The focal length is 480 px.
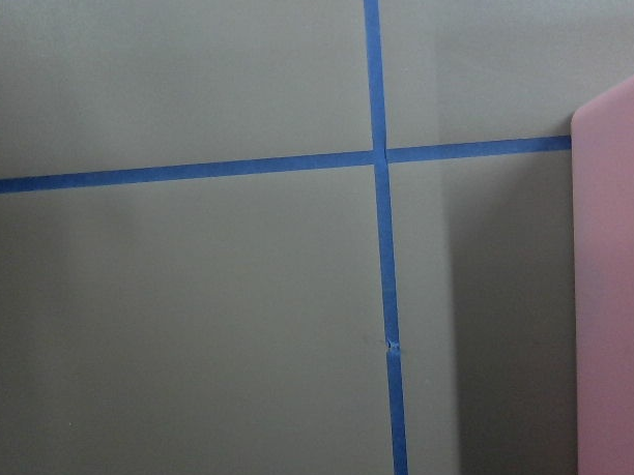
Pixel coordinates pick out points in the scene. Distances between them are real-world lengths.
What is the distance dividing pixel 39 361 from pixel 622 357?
1.243 ft

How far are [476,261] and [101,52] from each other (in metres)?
0.294

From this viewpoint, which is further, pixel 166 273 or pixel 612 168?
pixel 166 273

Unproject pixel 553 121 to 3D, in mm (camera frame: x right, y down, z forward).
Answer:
(160, -79, 326)

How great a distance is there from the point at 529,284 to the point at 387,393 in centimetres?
12.5

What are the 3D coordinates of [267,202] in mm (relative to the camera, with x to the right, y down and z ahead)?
(-34, -24, 334)

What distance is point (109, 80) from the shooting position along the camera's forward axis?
0.331 meters

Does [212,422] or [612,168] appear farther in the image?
[212,422]

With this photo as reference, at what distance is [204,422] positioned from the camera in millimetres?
345

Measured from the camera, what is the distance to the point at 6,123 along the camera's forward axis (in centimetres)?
33.4

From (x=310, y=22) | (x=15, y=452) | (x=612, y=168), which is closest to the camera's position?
(x=612, y=168)

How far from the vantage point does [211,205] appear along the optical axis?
33.5 cm

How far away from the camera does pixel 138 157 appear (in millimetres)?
334

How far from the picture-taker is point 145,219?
337 millimetres

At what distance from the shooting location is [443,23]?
0.324m

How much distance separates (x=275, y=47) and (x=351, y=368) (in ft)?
0.750

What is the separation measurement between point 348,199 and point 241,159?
3.08 inches

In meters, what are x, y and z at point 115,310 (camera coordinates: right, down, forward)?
(-0.143, 0.052, 0.341)

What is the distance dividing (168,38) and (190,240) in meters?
0.138

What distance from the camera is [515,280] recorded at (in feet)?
1.094

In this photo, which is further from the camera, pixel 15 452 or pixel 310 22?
pixel 15 452

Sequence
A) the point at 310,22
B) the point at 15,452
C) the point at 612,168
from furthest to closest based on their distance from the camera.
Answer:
the point at 15,452 > the point at 310,22 > the point at 612,168

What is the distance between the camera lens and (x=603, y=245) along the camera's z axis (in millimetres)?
283
